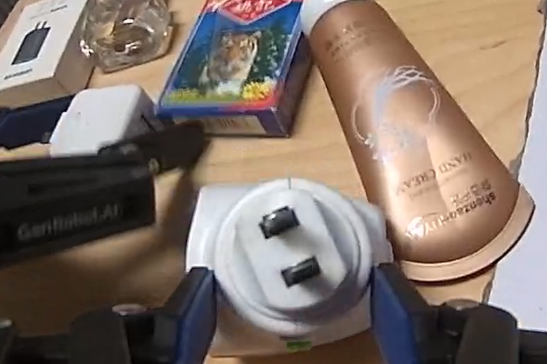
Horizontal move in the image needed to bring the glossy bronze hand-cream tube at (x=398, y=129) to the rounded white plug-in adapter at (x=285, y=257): left.
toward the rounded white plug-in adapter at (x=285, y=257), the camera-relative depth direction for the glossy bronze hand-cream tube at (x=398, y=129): closer
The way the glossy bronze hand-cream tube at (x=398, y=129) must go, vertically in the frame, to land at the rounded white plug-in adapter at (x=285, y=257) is down.
